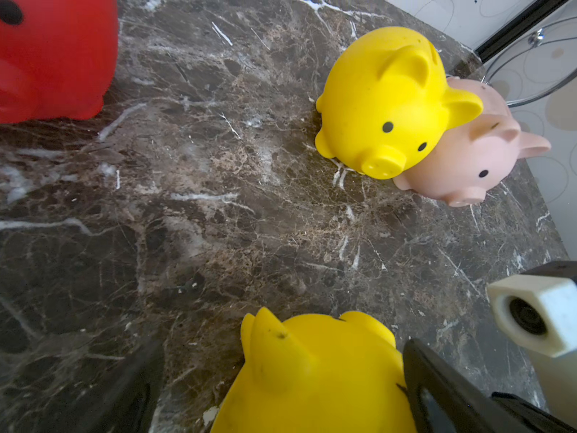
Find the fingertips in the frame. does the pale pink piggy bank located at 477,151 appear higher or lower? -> higher
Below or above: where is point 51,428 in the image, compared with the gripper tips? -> below
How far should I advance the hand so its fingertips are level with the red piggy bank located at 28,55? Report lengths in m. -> 0.048 metres
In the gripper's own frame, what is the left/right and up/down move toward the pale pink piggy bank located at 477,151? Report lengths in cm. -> right: 17.2 centimetres, up: 4.0 centimetres
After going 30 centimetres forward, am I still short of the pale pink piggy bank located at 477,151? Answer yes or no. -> no
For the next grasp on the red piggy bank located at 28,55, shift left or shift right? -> left
